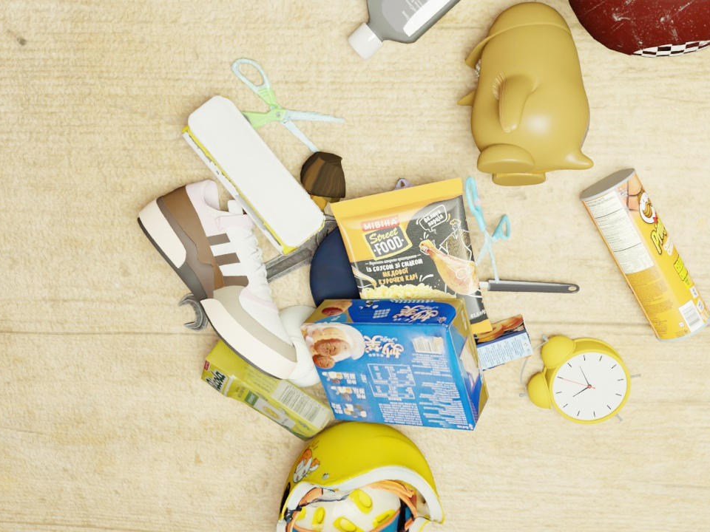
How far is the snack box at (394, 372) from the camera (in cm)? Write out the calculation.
Edges: (314, 364), (479, 364)
Real size across the view: about 20.8 cm
Apparent size = 479 - 314 = 165 px
Focal length: about 680 px
Distance = focal length * real size / apparent size = 680 * 20.8 / 165 = 85.7 cm
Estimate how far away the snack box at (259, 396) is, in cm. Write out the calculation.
Edges: (206, 357), (324, 428)
Real size across the view: about 18.6 cm
Apparent size = sqrt((324 - 206)^2 + (428 - 357)^2) = 138 px
Distance = focal length * real size / apparent size = 680 * 18.6 / 138 = 91.7 cm
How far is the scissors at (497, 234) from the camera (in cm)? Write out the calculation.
Edges: (468, 177), (498, 280)
Real size across the view: about 13.4 cm
Apparent size = sqrt((498 - 468)^2 + (280 - 177)^2) = 107 px
Distance = focal length * real size / apparent size = 680 * 13.4 / 107 = 85.2 cm
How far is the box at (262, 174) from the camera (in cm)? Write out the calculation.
Edges: (197, 108), (307, 241)
Real size across the view: about 22.1 cm
Apparent size = sqrt((307 - 197)^2 + (241 - 108)^2) = 173 px
Distance = focal length * real size / apparent size = 680 * 22.1 / 173 = 86.9 cm
